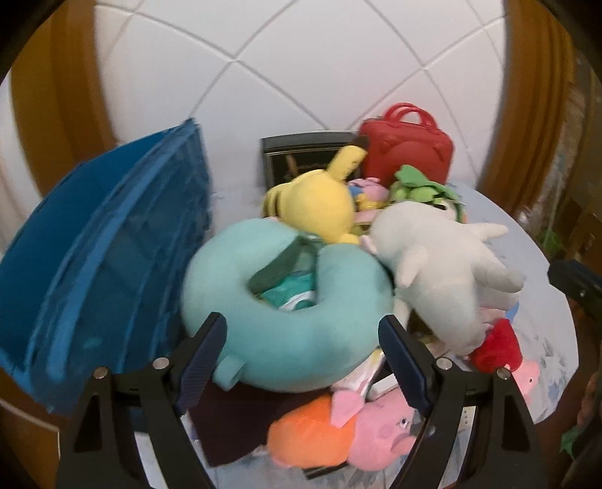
Operator: Estimate the true distance between the spot at pixel (x=432, y=258) and the spot at pixel (x=480, y=164). In inches, please. Reply in plain English.
Robot: Roughly 38.0 inches in a straight line.
Operator: Find the depth of the spot at pixel (x=439, y=223). In inches, please. Reply in plain English.
Robot: I'd say 10.6 inches.
Operator: Tell me by how much the spot at pixel (x=353, y=131) is farther from the camera than the spot at pixel (x=178, y=200). In inches, please. Reply in plain English.
Robot: 12.6 inches, approximately.
Operator: Please compute the straight-line distance between the spot at pixel (x=268, y=299) and the spot at pixel (x=178, y=200). In inches, please. Reply in plain English.
Robot: My estimate is 8.4 inches.
Operator: Tell me the distance from the camera to the spot at pixel (x=268, y=299). In inches, please. Reply in plain English.
Robot: Roughly 12.8 inches.
